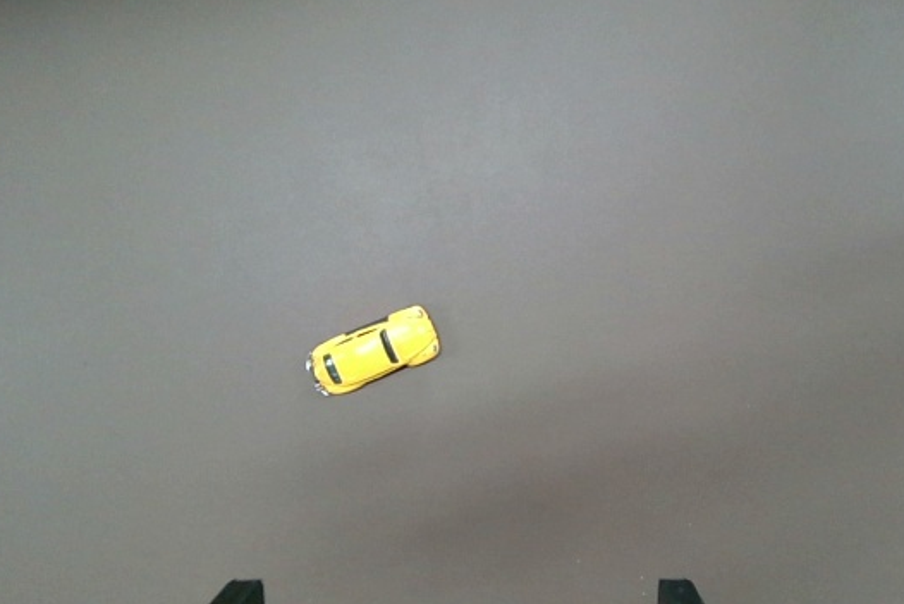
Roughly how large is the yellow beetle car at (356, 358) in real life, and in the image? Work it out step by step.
Physical size: about 10.8 cm
Edges: (313, 376), (434, 328)
Apparent size = sqrt((434 - 313)^2 + (376 - 328)^2) = 130 px
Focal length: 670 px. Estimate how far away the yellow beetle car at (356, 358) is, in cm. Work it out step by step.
Depth = focal length * physical size / apparent size = 670 * 10.8 / 130 = 55.7 cm
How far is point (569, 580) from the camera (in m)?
0.605
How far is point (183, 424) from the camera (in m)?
0.570
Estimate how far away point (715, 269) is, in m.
0.587
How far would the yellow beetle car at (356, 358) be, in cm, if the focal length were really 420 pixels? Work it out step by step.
Depth = focal length * physical size / apparent size = 420 * 10.8 / 130 = 34.9 cm
